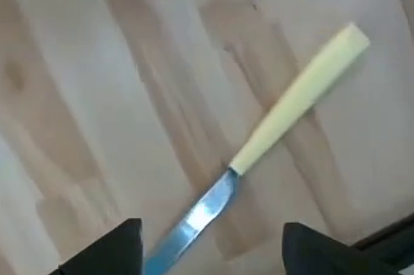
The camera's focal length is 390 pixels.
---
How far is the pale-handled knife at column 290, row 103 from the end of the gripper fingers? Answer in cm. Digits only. 15.1
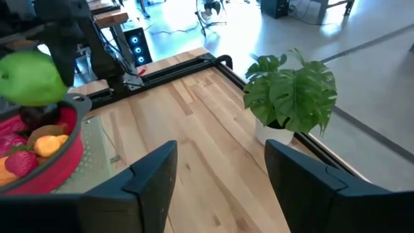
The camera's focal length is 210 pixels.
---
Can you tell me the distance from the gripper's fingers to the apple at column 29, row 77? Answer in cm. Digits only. 28.0
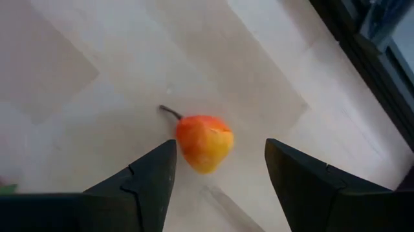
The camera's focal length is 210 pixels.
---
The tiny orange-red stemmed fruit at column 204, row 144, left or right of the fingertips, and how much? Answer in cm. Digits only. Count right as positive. -1.1
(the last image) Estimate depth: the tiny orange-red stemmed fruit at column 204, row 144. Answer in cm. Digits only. 11.1
